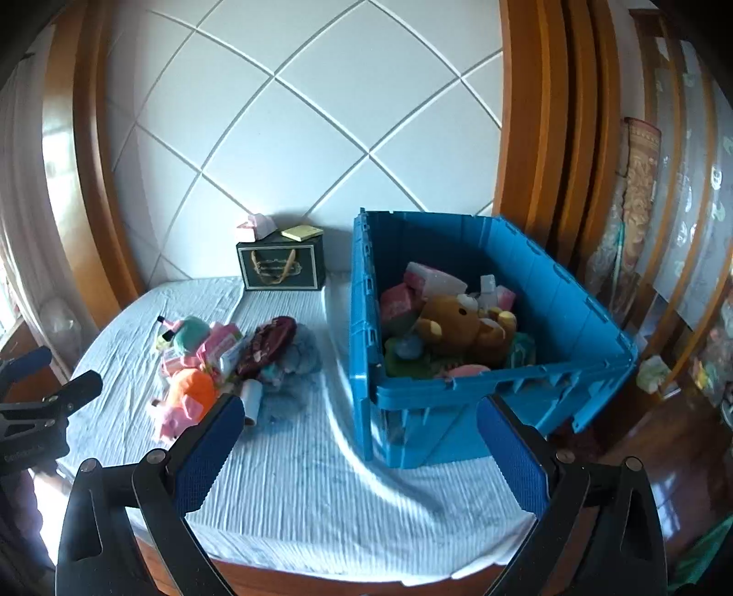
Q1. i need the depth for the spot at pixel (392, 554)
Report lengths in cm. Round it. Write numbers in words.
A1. thirty-three centimetres

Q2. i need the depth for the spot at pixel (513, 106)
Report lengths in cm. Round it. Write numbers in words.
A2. fifty-eight centimetres

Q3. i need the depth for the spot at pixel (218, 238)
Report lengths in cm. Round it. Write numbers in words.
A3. ninety-three centimetres

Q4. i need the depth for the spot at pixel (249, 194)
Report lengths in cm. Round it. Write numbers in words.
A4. eighty-five centimetres

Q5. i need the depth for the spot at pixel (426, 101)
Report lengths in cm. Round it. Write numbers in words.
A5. sixty-eight centimetres

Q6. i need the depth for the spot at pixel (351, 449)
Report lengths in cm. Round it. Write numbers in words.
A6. forty-nine centimetres

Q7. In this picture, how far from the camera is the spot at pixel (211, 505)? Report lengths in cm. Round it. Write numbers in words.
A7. thirty-eight centimetres

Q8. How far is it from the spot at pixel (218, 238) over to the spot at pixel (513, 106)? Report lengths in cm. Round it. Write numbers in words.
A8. one hundred nine centimetres

